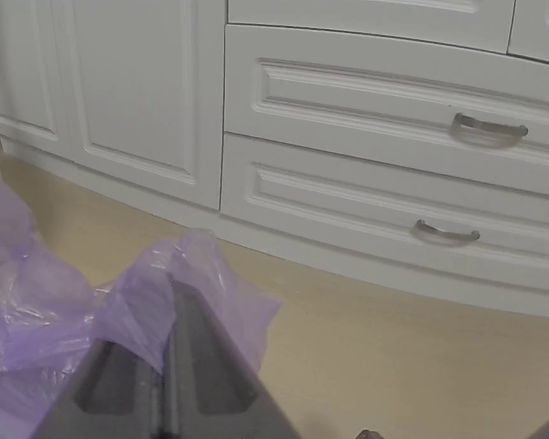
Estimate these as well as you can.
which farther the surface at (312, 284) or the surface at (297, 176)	surface at (312, 284)
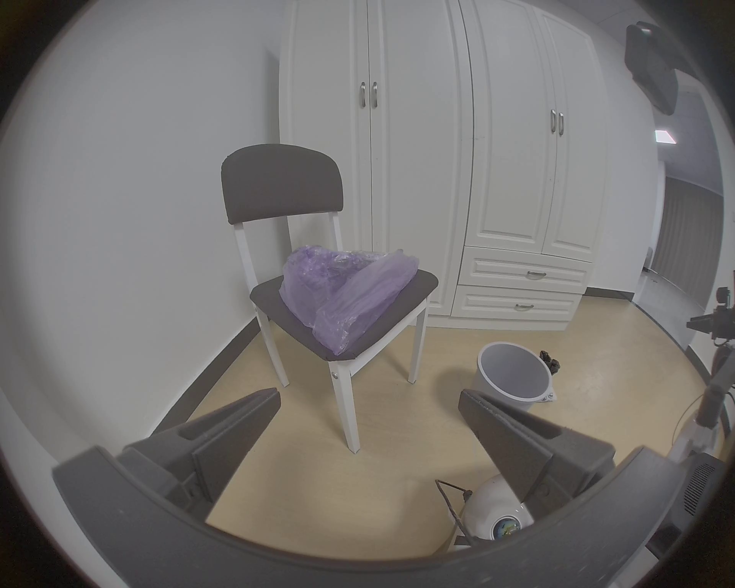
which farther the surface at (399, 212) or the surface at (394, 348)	surface at (394, 348)
